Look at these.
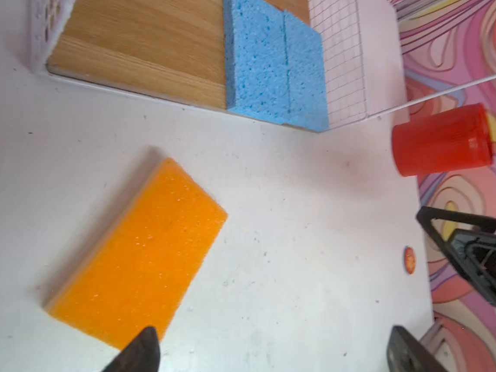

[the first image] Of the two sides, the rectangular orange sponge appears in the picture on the left.
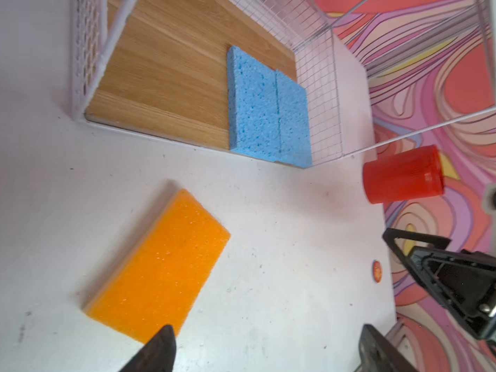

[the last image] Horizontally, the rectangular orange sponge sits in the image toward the left.
